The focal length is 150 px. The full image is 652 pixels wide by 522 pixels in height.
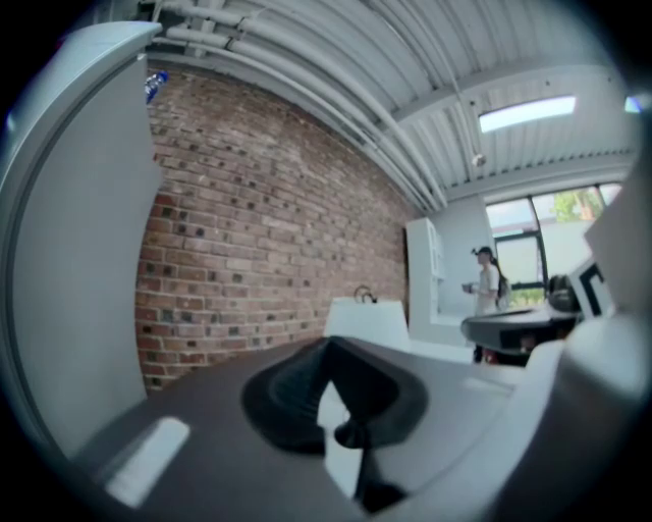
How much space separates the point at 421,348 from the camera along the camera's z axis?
0.794 metres

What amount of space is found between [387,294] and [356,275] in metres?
0.492

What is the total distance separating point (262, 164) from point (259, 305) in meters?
0.736

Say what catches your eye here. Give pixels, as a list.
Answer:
- window [535, 259]

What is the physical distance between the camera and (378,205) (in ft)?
4.711

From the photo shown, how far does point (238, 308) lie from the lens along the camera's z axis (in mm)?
604

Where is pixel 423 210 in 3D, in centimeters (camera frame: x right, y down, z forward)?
(179.1, -92.8, 250.8)

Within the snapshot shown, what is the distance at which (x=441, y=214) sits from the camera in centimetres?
230.9

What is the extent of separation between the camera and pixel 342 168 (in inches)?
45.29

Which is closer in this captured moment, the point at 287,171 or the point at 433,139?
the point at 287,171

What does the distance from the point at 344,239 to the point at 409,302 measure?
1.259 m

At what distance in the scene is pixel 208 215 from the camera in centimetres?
55.4

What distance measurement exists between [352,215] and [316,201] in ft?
1.145

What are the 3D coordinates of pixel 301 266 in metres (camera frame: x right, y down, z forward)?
(-0.140, 0.034, 0.828)

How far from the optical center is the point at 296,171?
0.864 metres

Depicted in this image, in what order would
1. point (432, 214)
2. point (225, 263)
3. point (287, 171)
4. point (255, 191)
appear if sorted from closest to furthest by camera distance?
1. point (225, 263)
2. point (255, 191)
3. point (287, 171)
4. point (432, 214)

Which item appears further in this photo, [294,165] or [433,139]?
[433,139]

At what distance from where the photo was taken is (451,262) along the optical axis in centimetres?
209.3
